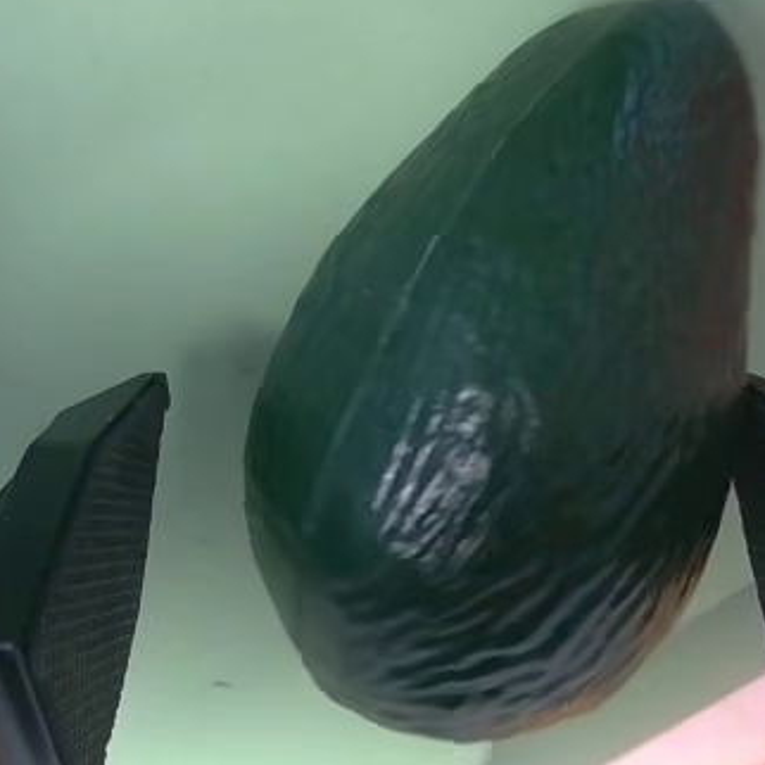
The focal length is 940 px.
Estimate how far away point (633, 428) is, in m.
0.102
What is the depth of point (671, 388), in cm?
10.5
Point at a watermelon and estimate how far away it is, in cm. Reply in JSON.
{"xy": [502, 395], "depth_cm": 9.8}
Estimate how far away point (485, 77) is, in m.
0.131
